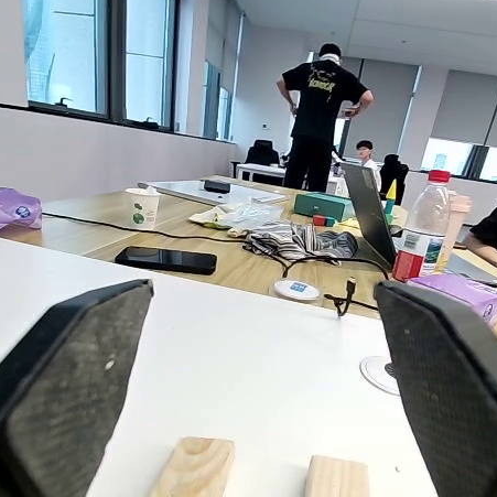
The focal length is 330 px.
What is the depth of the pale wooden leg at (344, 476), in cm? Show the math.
Physical size ≈ 3.7 cm
Edges: (308, 476), (367, 476)
Apparent size = 367 − 308 = 59 px
Distance from the camera = focal length × physical size / apparent size = 330 × 3.7 / 59 = 20.7 cm
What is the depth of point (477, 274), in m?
0.735
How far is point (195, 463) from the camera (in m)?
0.197
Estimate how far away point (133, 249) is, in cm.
54.0
